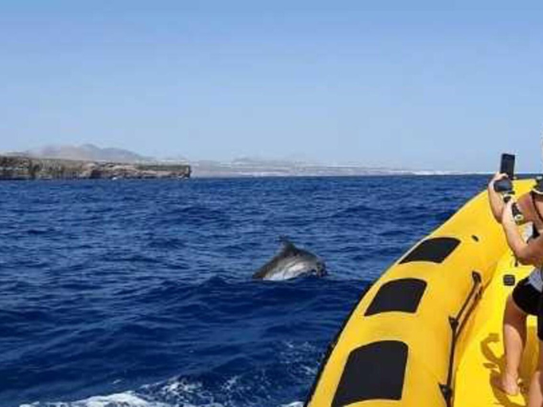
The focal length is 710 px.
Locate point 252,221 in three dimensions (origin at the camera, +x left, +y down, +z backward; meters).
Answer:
(0.65, 0.61, -24.24)

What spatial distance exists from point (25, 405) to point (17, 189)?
66001 mm

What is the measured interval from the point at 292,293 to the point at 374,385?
291 inches

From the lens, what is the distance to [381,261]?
14.1 m

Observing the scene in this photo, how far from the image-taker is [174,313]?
32.4 ft

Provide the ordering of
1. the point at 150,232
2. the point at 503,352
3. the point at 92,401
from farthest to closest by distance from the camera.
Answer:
the point at 150,232
the point at 92,401
the point at 503,352

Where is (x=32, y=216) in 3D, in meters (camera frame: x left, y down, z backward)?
(9.81, 0.54, -29.05)

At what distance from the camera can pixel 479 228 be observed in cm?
724

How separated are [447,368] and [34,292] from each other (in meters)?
8.95

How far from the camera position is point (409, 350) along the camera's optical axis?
13.1ft

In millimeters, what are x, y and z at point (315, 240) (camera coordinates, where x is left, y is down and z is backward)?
(-1112, 941, -18163)

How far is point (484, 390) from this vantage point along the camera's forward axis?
4.59 metres

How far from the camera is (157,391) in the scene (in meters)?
6.62

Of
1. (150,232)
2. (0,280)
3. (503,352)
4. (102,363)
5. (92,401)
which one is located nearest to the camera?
(503,352)

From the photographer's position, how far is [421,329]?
445 cm

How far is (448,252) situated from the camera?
631cm

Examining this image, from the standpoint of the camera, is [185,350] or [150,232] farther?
[150,232]

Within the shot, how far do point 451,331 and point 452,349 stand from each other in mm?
205

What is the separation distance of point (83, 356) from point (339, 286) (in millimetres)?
4850

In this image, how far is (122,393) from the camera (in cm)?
659

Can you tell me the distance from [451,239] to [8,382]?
4.53m

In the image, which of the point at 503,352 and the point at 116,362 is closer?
the point at 503,352

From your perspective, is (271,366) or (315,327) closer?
(271,366)
